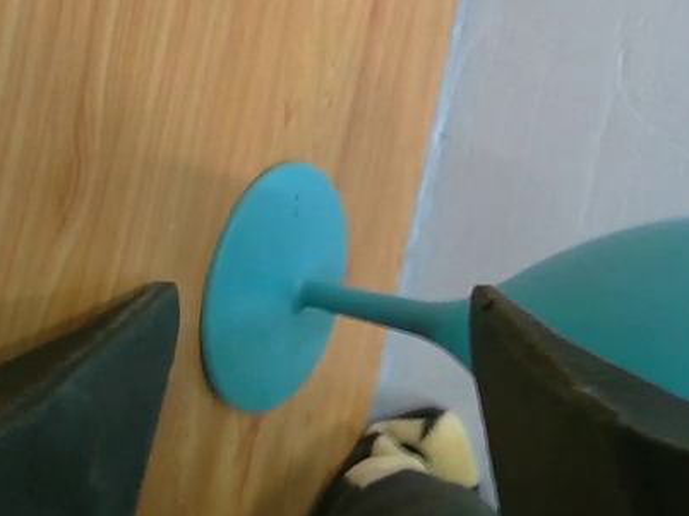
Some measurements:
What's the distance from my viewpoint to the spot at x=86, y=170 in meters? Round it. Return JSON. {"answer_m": 0.12}
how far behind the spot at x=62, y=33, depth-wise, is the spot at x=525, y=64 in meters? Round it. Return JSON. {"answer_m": 0.24}
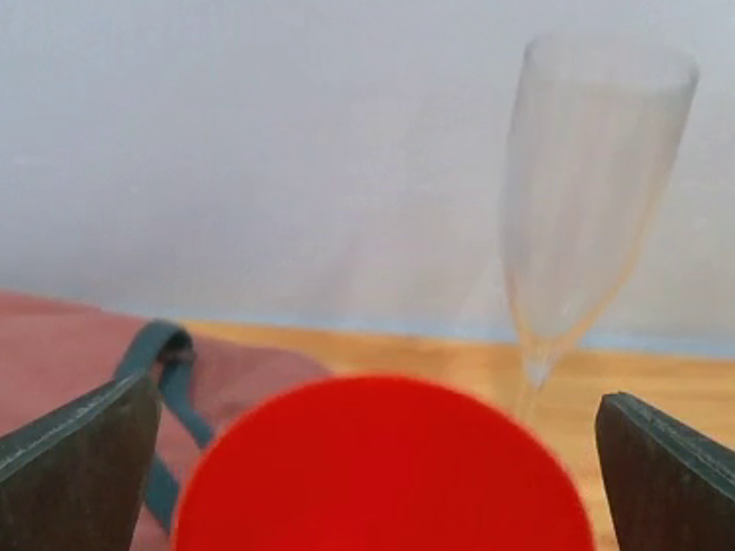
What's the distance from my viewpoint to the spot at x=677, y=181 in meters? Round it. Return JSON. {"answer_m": 0.39}
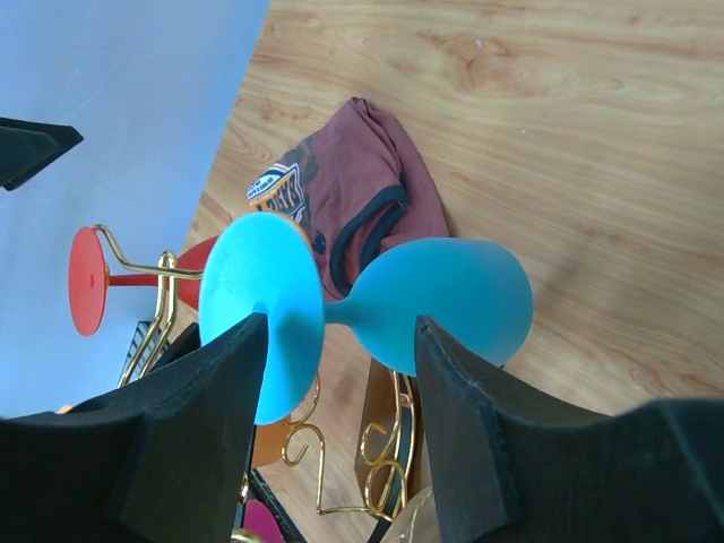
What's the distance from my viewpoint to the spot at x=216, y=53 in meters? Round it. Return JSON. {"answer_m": 0.74}
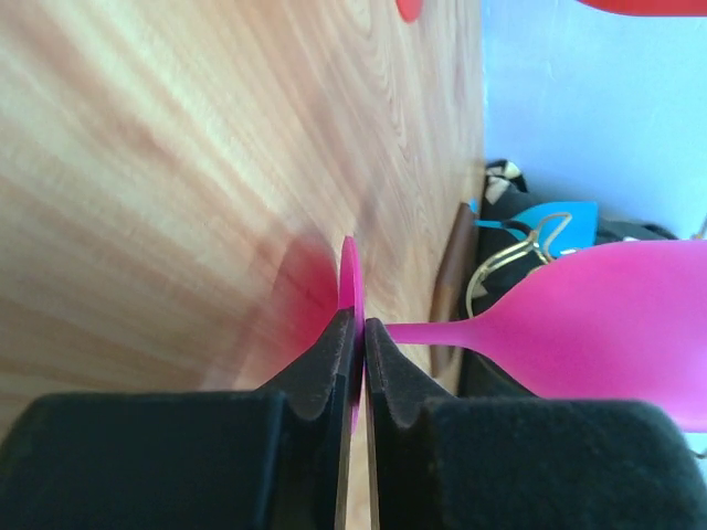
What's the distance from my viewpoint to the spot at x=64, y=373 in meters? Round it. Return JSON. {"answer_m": 0.08}
